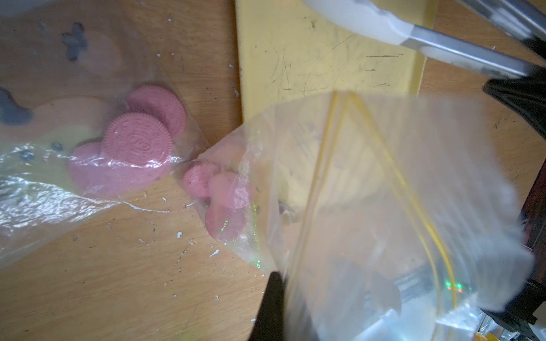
**Question:** Does the gap between the lens and pixel (179,14) exceed 400 mm?
A. Yes
B. No
**Answer:** B. No

**Question:** Give an estimate of the distance between pixel (347,73) and pixel (202,57).
A. 64 mm
B. 150 mm
C. 98 mm
**Answer:** B. 150 mm

**Question:** Estimate the distance from the camera to pixel (224,111).
A. 121 mm
B. 266 mm
C. 179 mm
**Answer:** C. 179 mm

**Question:** Less than 420 mm from the camera: is that where pixel (67,305) is?
A. No
B. Yes
**Answer:** B. Yes

**Question:** Which is the more faraway one, pixel (442,35) or pixel (117,210)?
A. pixel (442,35)
B. pixel (117,210)
**Answer:** B. pixel (117,210)

**Question:** does pixel (347,73) exceed 400 mm in distance from the camera
A. Yes
B. No
**Answer:** B. No

**Question:** Range to pixel (202,57)?
A. 97 mm
B. 263 mm
C. 160 mm
**Answer:** C. 160 mm

